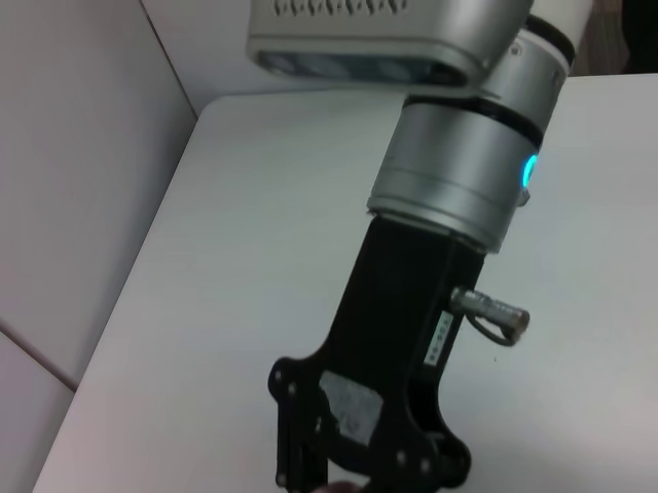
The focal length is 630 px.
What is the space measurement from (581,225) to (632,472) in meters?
0.219

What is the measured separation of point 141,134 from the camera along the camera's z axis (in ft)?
2.382

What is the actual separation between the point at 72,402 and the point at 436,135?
0.456 meters

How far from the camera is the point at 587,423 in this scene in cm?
46.7

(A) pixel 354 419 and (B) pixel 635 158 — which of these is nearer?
(A) pixel 354 419

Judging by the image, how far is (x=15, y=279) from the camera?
536 mm

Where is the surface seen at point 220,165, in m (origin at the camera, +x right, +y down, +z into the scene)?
(-0.122, -0.100, 0.713)

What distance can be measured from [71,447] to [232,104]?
1.407 ft

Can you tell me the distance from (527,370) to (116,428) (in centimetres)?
34.9

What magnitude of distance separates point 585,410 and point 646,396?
45 millimetres

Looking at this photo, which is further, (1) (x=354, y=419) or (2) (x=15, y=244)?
(2) (x=15, y=244)

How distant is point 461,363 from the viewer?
1.695 ft

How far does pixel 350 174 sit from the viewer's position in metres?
0.669

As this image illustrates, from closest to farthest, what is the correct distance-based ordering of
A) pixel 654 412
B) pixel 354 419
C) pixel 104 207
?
pixel 354 419 → pixel 654 412 → pixel 104 207

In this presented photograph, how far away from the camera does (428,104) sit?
0.899ft

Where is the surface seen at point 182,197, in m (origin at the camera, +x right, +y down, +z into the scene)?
(-0.161, -0.062, 0.696)

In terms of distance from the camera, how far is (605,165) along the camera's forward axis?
594mm

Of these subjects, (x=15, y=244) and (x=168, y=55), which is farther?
(x=168, y=55)

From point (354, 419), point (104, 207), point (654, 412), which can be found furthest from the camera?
point (104, 207)

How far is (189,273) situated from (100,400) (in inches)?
5.65

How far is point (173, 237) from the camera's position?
0.664 metres

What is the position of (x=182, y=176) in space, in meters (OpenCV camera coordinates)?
(-0.165, -0.088, 0.714)

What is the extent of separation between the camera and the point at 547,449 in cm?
46.2
